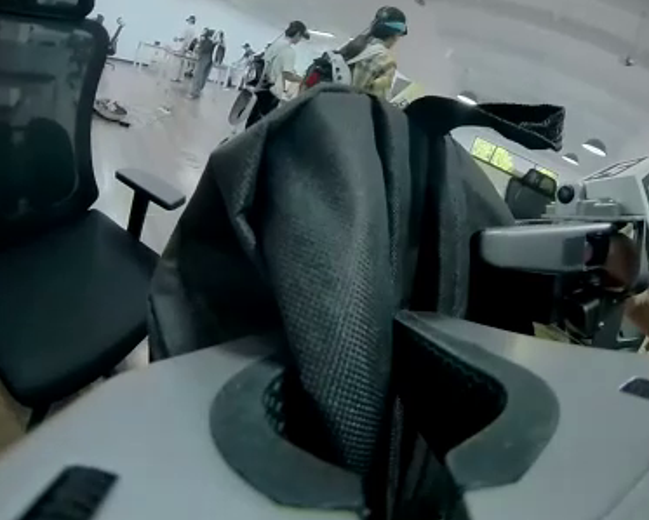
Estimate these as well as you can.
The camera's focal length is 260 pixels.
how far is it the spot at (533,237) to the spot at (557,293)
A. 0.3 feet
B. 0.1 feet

A. 0.3 feet

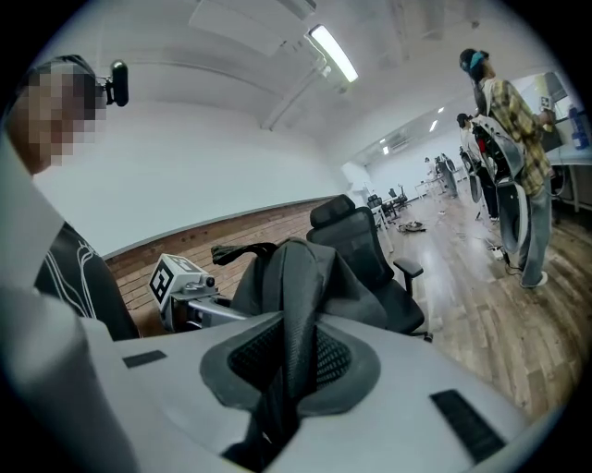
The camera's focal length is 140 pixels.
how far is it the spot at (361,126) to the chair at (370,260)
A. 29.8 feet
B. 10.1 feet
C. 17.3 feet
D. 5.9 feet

B. 10.1 feet

